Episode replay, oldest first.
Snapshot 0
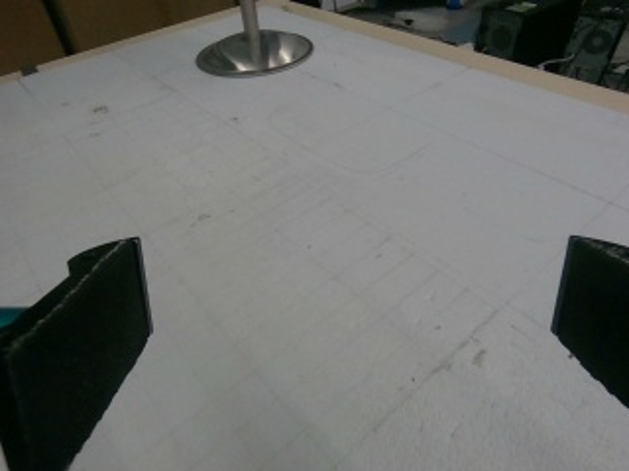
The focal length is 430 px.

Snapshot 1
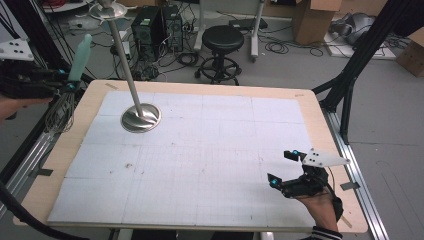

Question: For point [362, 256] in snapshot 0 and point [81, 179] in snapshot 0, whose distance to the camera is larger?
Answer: point [81, 179] in snapshot 0

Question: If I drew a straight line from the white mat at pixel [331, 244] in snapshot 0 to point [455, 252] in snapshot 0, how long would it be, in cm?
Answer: 7.7 cm

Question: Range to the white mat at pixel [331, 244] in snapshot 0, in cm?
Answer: 27.7 cm

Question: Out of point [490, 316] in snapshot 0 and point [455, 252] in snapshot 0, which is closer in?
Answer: point [490, 316] in snapshot 0

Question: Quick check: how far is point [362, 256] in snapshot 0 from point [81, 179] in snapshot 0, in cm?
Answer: 24.9 cm

